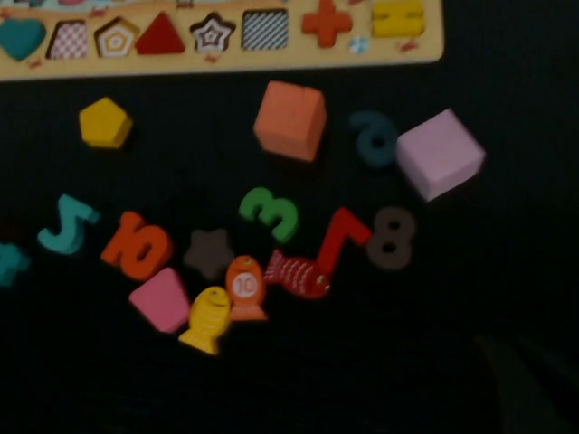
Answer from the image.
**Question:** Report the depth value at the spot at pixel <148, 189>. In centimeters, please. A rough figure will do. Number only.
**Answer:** 41

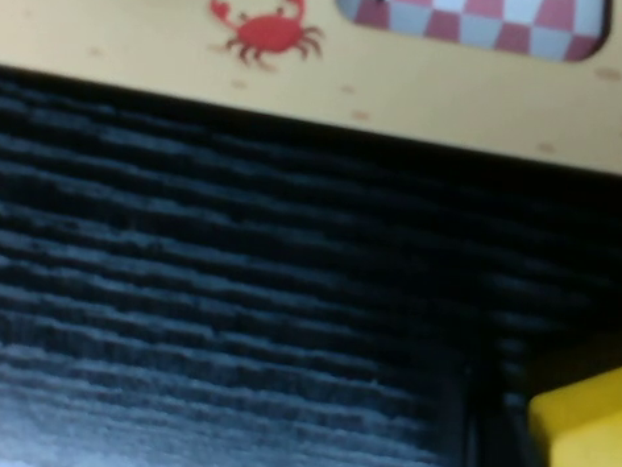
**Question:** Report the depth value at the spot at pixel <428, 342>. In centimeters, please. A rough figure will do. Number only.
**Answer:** 12

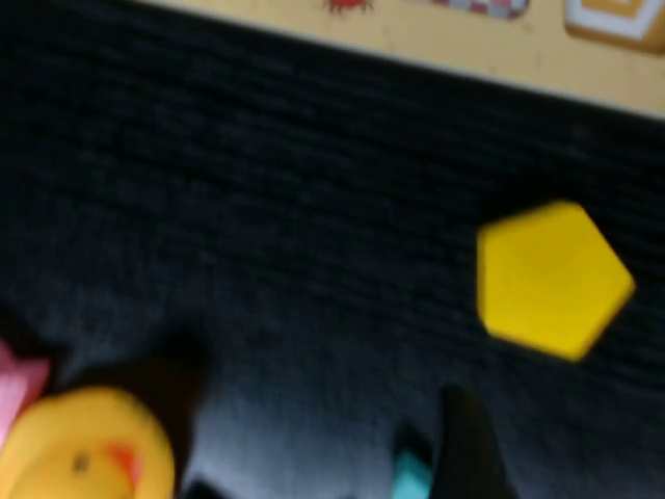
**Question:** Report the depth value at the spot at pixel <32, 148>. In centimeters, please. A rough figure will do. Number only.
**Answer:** 17

